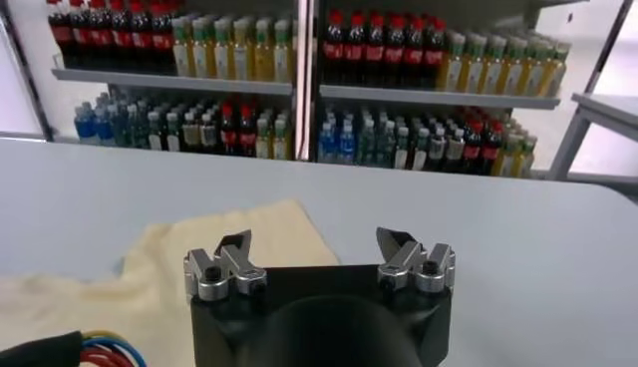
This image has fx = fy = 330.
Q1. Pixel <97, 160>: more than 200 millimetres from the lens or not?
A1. Yes

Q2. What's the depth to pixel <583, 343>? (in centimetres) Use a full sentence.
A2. From where the picture was taken, pixel <583, 343> is about 24.2 centimetres away.

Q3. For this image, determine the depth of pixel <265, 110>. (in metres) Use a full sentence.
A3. Pixel <265, 110> appears at a camera distance of 1.389 metres.

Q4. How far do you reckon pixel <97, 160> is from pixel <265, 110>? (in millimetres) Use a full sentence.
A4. Pixel <265, 110> lies at a distance from pixel <97, 160> of about 994 millimetres.

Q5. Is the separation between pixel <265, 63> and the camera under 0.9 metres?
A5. No

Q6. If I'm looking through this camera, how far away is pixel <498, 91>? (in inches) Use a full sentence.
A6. Along the camera's viewing axis, pixel <498, 91> is 47.7 inches out.

